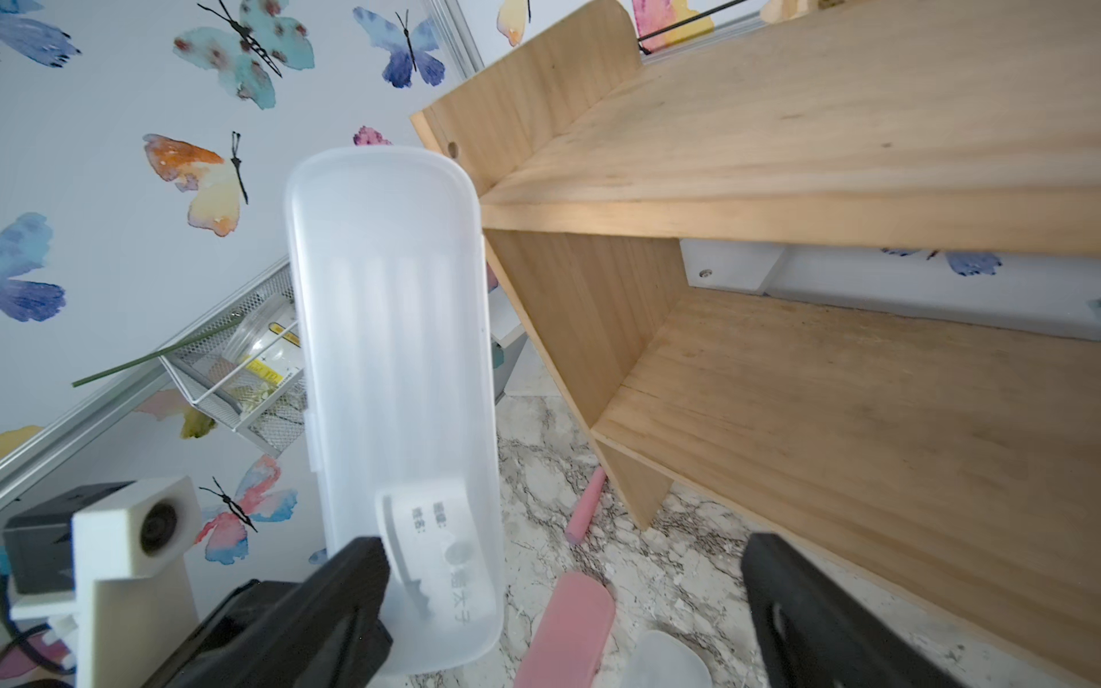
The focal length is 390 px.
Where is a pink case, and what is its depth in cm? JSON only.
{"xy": [559, 663], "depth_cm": 43.0}
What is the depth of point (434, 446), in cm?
15.8
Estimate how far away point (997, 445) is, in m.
0.233
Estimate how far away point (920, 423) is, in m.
0.257
